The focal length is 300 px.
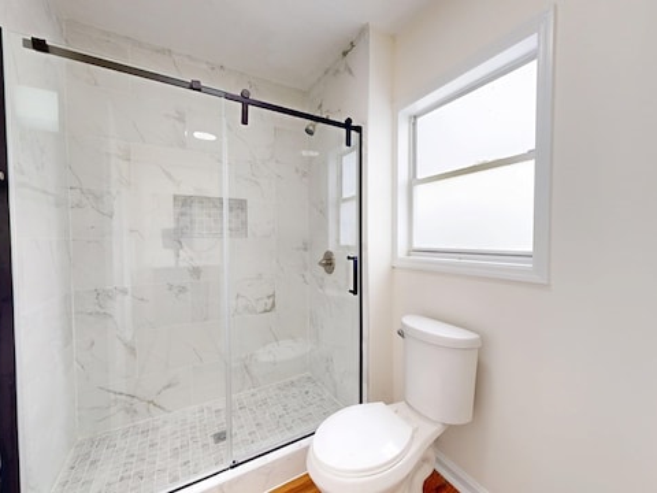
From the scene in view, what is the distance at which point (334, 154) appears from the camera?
2.02m

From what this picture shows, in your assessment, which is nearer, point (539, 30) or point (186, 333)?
point (539, 30)

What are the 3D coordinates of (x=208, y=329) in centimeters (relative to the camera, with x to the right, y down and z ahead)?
(-82, 58, 219)

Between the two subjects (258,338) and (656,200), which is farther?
(258,338)

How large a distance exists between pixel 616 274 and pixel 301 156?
1.96 metres

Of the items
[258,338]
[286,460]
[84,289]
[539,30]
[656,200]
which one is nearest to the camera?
[656,200]

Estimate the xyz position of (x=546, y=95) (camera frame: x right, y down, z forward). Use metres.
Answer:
(0.79, -0.54, 0.99)

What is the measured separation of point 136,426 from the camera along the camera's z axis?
196 cm

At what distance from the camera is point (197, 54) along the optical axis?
82.6 inches

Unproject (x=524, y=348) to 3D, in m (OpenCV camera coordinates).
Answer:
(0.76, 0.39, 1.07)

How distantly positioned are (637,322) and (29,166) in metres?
2.30

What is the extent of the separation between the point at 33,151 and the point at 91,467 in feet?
5.11

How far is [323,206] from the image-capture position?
2.22 metres

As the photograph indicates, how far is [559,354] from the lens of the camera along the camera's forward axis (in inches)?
38.2

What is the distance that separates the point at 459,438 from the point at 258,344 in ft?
4.72

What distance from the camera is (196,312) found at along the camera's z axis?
7.11 feet

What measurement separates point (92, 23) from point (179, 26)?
19.7 inches

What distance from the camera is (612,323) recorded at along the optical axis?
0.84 m

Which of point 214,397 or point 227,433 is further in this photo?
point 214,397

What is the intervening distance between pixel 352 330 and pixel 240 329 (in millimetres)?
834

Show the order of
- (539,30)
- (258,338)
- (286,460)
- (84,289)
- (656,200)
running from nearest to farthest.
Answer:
(656,200) → (539,30) → (286,460) → (84,289) → (258,338)

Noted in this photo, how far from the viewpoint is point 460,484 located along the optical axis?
53.1 inches

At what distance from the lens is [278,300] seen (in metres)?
2.36
